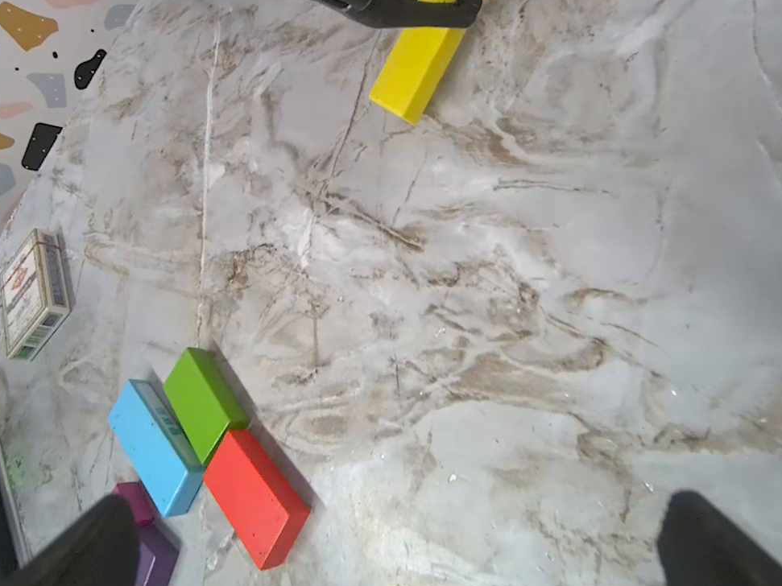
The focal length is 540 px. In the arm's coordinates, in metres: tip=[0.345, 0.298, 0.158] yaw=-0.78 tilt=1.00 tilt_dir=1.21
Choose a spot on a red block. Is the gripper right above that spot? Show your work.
Red block: pixel (260, 503)
Going straight down, the gripper lands at: (602, 495)
Gap right in the picture ~ -0.161 m
Gap up in the picture ~ -0.008 m
Picture right, in the arm's axes = (cos(yaw), sin(yaw)) = (cos(-0.78), sin(-0.78)) = (0.711, -0.703)
Picture up, in the arm's axes = (-sin(yaw), cos(yaw)) = (0.703, 0.711)
Move = gap right * picture right + gap up * picture up = -0.161 * (0.711, -0.703) + (-0.008) * (0.703, 0.711) = (-0.120, 0.107) m
Target = tip + move = (0.345, 0.298) + (-0.120, 0.107) = (0.225, 0.405) m
Length of the move = sqrt((-0.120)**2 + 0.107**2) = 0.161 m
Lined up (within 0.02 m)? 0.161 >= 0.02, so no
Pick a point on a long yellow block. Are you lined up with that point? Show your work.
Long yellow block: pixel (426, 47)
Going straight down, the gripper lands at: (602, 495)
Gap right in the picture ~ -0.053 m
Gap up in the picture ~ 0.195 m
Picture right, in the arm's axes = (cos(yaw), sin(yaw)) = (cos(-0.78), sin(-0.78)) = (0.711, -0.703)
Picture up, in the arm's axes = (-sin(yaw), cos(yaw)) = (0.703, 0.711)
Move = gap right * picture right + gap up * picture up = -0.053 * (0.711, -0.703) + 0.195 * (0.703, 0.711) = (0.099, 0.176) m
Target = tip + move = (0.345, 0.298) + (0.099, 0.176) = (0.444, 0.474) m
Length of the move = sqrt(0.099**2 + 0.176**2) = 0.202 m
Lined up (within 0.02 m)? 0.202 >= 0.02, so no
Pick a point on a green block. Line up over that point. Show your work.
Green block: pixel (206, 406)
Going straight down, the gripper lands at: (602, 495)
Gap right in the picture ~ -0.208 m
Gap up in the picture ~ 0.037 m
Picture right, in the arm's axes = (cos(yaw), sin(yaw)) = (cos(-0.78), sin(-0.78)) = (0.711, -0.703)
Picture up, in the arm's axes = (-sin(yaw), cos(yaw)) = (0.703, 0.711)
Move = gap right * picture right + gap up * picture up = -0.208 * (0.711, -0.703) + 0.037 * (0.703, 0.711) = (-0.122, 0.173) m
Target = tip + move = (0.345, 0.298) + (-0.122, 0.173) = (0.223, 0.471) m
Length of the move = sqrt((-0.122)**2 + 0.173**2) = 0.212 m
Lined up to begin with (within 0.02 m)? 0.212 >= 0.02, so no
